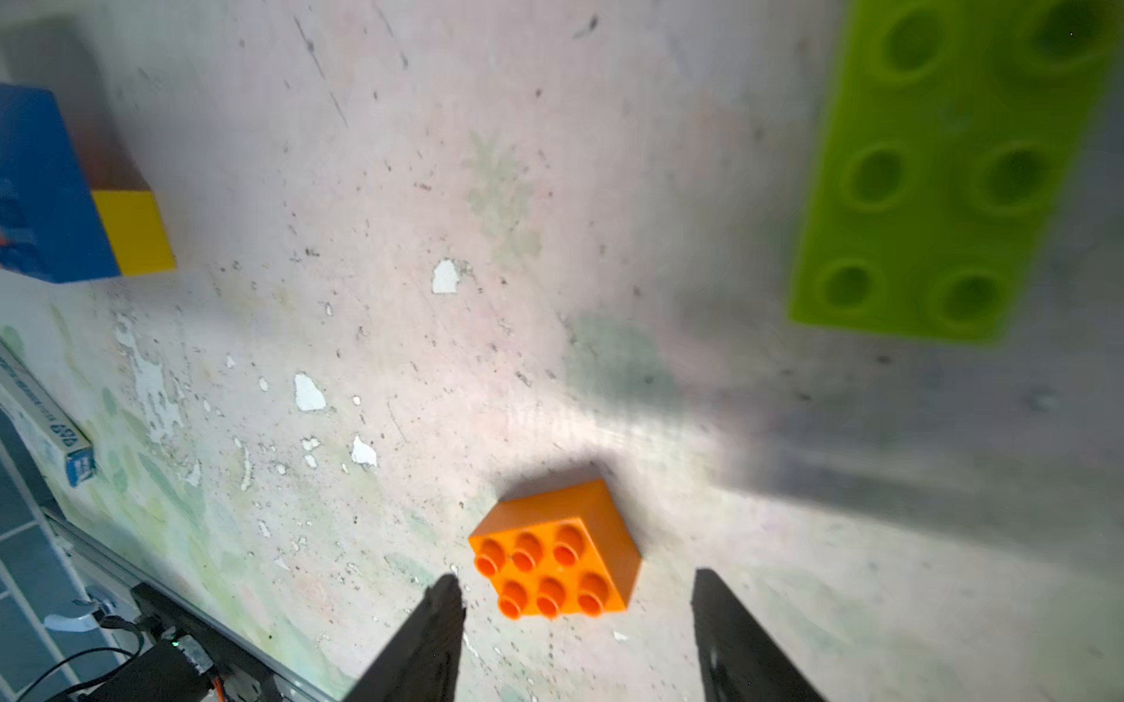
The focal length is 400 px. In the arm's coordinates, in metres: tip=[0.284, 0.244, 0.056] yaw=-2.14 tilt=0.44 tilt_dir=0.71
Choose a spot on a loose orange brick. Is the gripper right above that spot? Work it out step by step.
Loose orange brick: at (555, 549)
Going straight down, the gripper lands at: (605, 515)
Offset right in the picture ≈ -0.012 m
Offset up in the picture ≈ -0.010 m
Picture right, in the arm's axes = (cos(yaw), sin(yaw)) = (cos(-2.14), sin(-2.14)) = (-0.539, -0.842)
Picture up, in the arm's axes = (-sin(yaw), cos(yaw)) = (0.842, -0.539)
Move = offset right × picture right + offset up × picture up = -0.012 × (-0.539, -0.842) + (-0.010) × (0.842, -0.539) = (-0.002, 0.015) m
New position = tip + move = (0.284, 0.244) + (-0.002, 0.015) = (0.282, 0.259) m
Length of the move = √((-0.002)² + 0.015²) = 0.015 m
Lined up (within 0.02 m)? 0.015 < 0.02, so yes
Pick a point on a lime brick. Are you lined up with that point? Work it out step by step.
Lime brick: at (948, 171)
Going straight down, the gripper lands at: (605, 515)
Offset right in the picture ≈ 0.055 m
Offset up in the picture ≈ 0.085 m
Picture right, in the arm's axes = (cos(yaw), sin(yaw)) = (cos(-2.14), sin(-2.14)) = (-0.539, -0.842)
Picture up, in the arm's axes = (-sin(yaw), cos(yaw)) = (0.842, -0.539)
Move = offset right × picture right + offset up × picture up = 0.055 × (-0.539, -0.842) + 0.085 × (0.842, -0.539) = (0.042, -0.092) m
New position = tip + move = (0.284, 0.244) + (0.042, -0.092) = (0.326, 0.152) m
Length of the move = √(0.042² + (-0.092)²) = 0.101 m
Lined up (within 0.02 m)? 0.101 ≥ 0.02, so no
